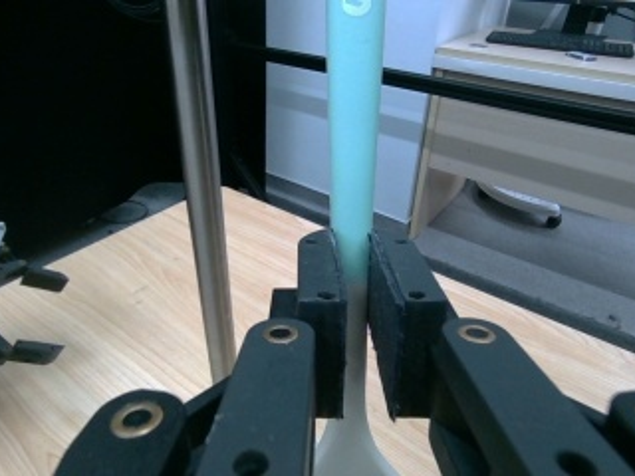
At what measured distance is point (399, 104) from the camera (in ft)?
5.03

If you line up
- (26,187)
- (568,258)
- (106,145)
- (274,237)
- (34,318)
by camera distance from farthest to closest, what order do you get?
(568,258) → (106,145) → (26,187) → (274,237) → (34,318)

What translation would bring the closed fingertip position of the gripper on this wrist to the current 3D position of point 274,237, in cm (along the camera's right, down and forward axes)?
(-7.6, -0.8, 57.5)

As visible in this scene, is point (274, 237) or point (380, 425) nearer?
point (380, 425)

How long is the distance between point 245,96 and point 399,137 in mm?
613

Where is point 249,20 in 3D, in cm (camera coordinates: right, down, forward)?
(-24.4, -77.7, 153.3)

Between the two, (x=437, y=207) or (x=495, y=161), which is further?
(x=437, y=207)

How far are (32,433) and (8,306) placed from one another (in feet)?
0.68

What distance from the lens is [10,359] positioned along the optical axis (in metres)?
0.38

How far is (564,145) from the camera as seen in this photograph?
4.293 ft

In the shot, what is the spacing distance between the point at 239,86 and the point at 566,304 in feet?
4.57

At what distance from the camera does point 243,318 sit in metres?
0.53

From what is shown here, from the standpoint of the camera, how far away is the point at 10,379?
0.45 meters

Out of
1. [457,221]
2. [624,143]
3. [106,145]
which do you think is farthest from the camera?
[457,221]

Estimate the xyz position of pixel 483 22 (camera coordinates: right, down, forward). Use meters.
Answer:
(0.628, -0.816, 1.628)

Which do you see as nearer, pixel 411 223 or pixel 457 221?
pixel 411 223

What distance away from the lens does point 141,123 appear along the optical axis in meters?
1.63

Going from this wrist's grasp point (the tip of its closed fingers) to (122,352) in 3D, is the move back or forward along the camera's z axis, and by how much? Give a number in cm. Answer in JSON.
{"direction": "forward", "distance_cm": 36.9}

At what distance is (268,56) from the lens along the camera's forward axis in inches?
56.46

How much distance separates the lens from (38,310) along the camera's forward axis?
532 millimetres

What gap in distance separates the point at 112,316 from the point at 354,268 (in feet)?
1.66

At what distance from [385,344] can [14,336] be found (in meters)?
0.56

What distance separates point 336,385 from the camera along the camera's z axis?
8.1 centimetres

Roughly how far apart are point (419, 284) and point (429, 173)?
5.430 feet

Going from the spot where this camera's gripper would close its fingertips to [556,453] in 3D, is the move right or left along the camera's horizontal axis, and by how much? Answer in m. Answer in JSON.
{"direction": "right", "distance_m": 0.018}

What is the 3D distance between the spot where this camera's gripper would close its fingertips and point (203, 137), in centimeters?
13.0

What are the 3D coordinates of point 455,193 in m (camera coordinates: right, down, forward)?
(0.652, -0.211, 2.041)
